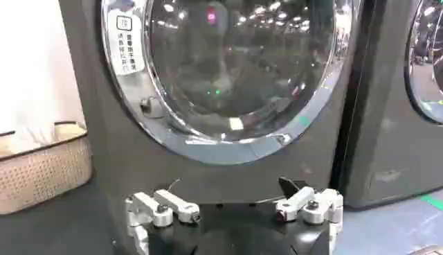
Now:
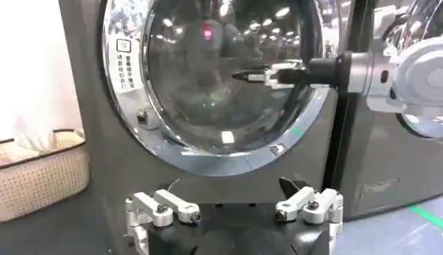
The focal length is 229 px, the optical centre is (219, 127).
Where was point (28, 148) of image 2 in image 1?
[29, 140]
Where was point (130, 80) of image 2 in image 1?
[132, 61]
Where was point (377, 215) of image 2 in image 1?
[387, 204]
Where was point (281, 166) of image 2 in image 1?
[288, 155]
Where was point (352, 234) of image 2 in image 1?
[362, 224]
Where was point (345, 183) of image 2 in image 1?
[355, 173]
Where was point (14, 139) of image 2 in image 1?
[15, 132]
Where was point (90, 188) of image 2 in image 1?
[93, 180]
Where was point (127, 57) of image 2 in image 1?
[128, 35]
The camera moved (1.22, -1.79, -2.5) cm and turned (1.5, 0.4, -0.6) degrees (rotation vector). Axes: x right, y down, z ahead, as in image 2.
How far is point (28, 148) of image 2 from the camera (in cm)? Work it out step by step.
Match in image 1: (29, 140)
Lens distortion: small
Corrected for the turn = (29, 140) rotated by (-1.5, -0.4, 0.6) degrees = (26, 144)
Shift in y = 144 - 148 = -4 px, too small to triangulate
Depth ≈ 103.6 cm
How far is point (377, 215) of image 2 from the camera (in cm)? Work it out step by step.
Match in image 1: (387, 204)
Lens distortion: small
Corrected for the turn = (387, 204) rotated by (-1.5, -0.4, 0.6) degrees = (385, 212)
Shift in x = 385 - 377 = 8 px, too small to triangulate
Depth ≈ 84.2 cm
